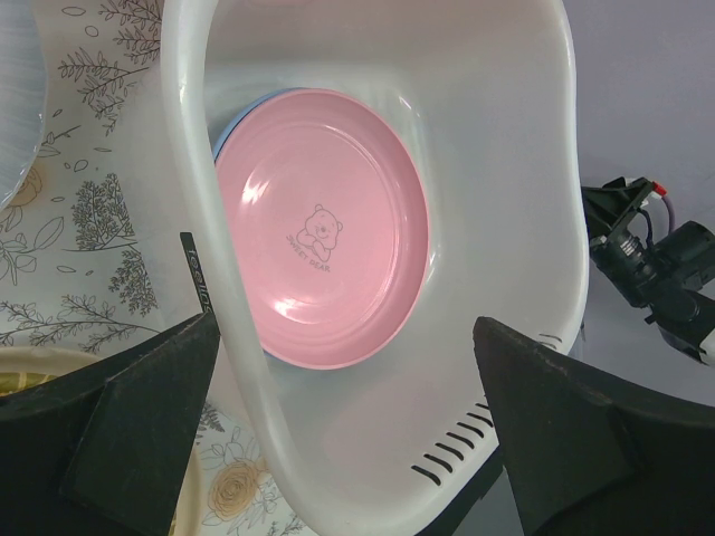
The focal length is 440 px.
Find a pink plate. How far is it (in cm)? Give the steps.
Location: (321, 189)
Edge pixels: (295, 90), (364, 358)
Span in the image = √((364 - 295)² + (358 - 90)²) = 277 px
Actual span ≈ 20.0 cm
Distance = focal length · actual span / span in the image = 440 · 20.0 / 277 = 31.8 cm
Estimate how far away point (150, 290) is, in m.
0.264
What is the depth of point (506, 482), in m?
0.615
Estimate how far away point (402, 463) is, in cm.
24.9
